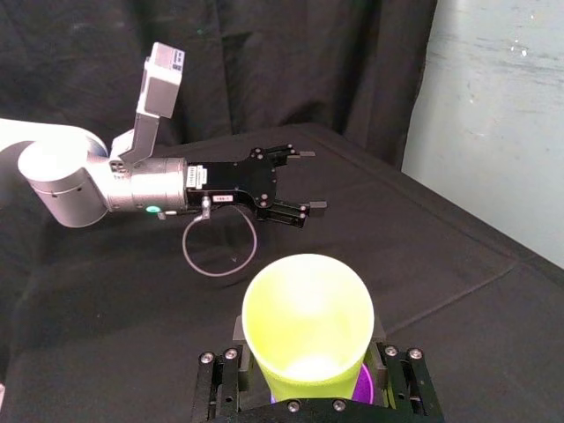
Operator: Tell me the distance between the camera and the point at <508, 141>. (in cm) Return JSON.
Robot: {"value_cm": 71.4}
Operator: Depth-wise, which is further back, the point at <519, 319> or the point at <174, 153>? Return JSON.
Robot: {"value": "point at <174, 153>"}
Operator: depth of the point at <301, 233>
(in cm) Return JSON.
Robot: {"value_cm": 49.5}
